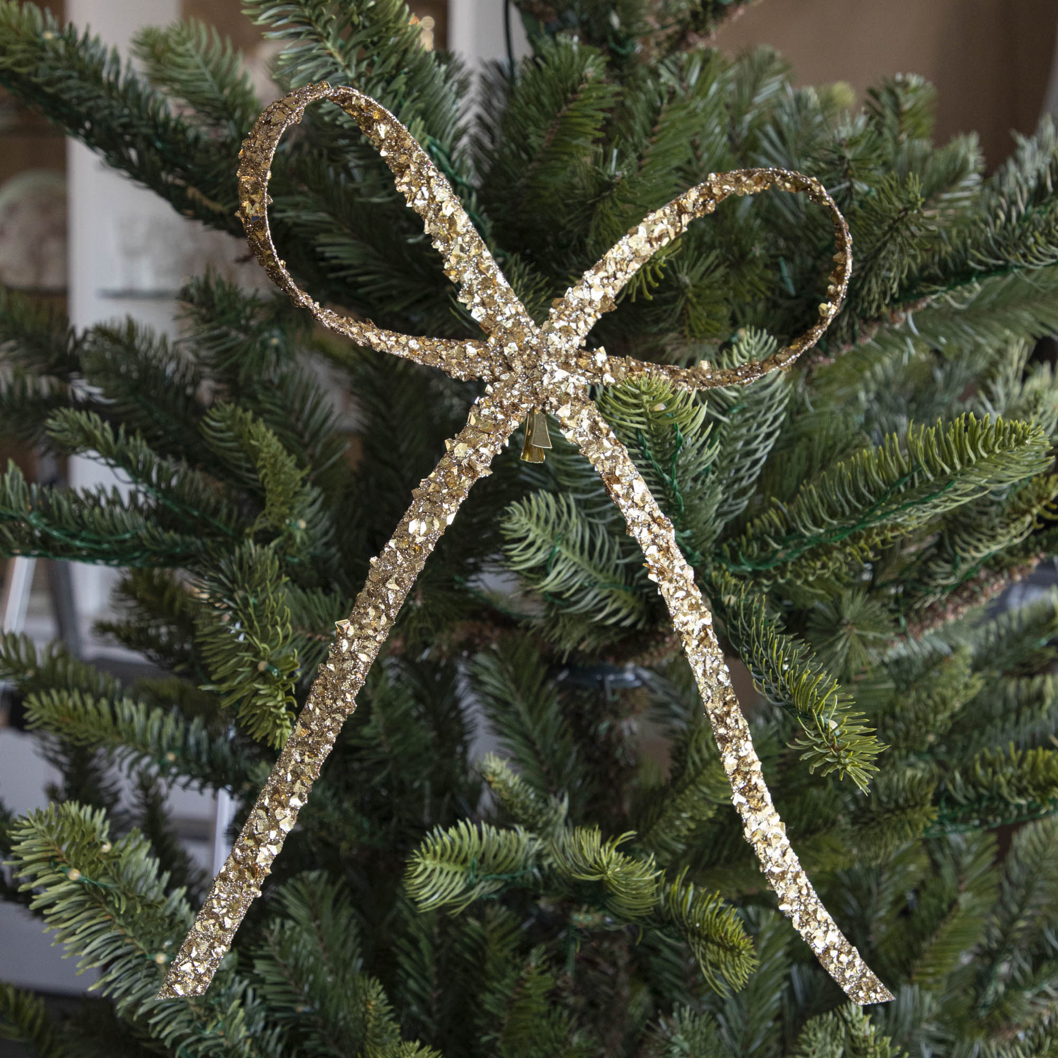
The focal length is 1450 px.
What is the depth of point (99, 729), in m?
0.523
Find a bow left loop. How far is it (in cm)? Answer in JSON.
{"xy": [422, 200], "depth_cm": 44.1}
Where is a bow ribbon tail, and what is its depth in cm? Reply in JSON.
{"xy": [720, 703], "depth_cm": 44.6}
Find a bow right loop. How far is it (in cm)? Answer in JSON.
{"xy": [671, 228], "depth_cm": 44.7}
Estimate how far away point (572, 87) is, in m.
0.486
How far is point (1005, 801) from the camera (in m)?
0.532
